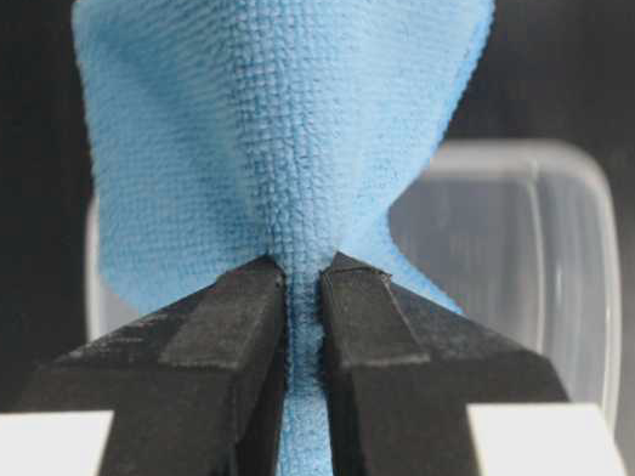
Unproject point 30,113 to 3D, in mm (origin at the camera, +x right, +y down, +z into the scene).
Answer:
(-133, -58, 357)

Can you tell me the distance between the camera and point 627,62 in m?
0.34

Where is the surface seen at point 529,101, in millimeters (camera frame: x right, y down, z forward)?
(95, -61, 346)

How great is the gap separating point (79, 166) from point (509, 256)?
0.21m

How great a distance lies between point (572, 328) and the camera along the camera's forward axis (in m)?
0.36

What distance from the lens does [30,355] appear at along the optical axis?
1.246 ft

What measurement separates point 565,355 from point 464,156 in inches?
4.24

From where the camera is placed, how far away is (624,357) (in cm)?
36.2

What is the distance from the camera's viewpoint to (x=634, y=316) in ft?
1.18

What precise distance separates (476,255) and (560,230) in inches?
1.57

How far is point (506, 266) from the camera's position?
36.6 cm

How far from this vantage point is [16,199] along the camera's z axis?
0.36 m

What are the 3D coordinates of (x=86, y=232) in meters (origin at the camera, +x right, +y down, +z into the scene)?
(-0.109, -0.003, 0.364)

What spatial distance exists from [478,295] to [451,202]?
1.87 inches

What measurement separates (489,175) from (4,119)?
0.23m

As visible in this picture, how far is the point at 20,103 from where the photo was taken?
0.36 meters

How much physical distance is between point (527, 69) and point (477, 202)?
0.209 ft

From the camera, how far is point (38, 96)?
35.5cm
